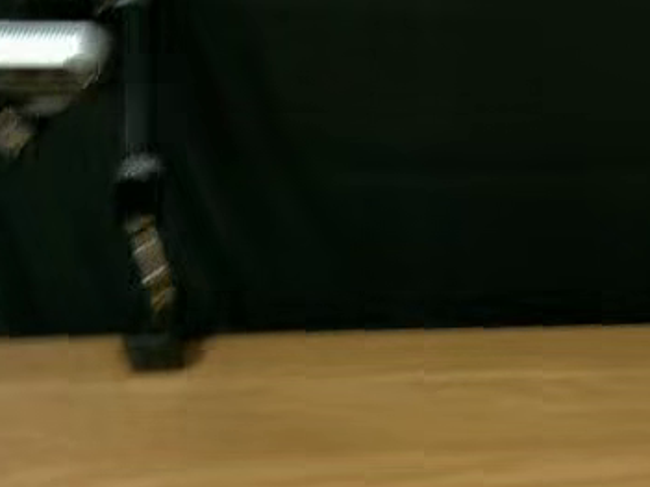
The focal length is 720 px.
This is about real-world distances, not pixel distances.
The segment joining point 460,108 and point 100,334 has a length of 426 mm.
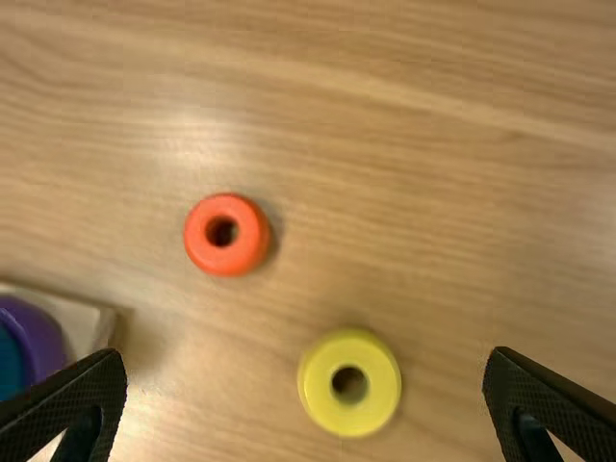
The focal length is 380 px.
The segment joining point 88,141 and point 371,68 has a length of 172 mm.
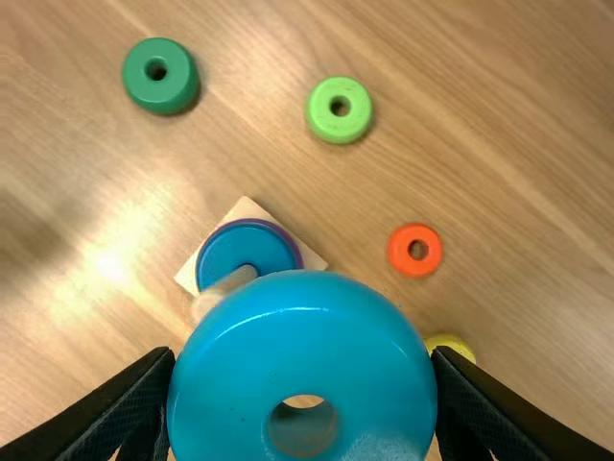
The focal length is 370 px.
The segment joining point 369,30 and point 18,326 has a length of 373 mm.
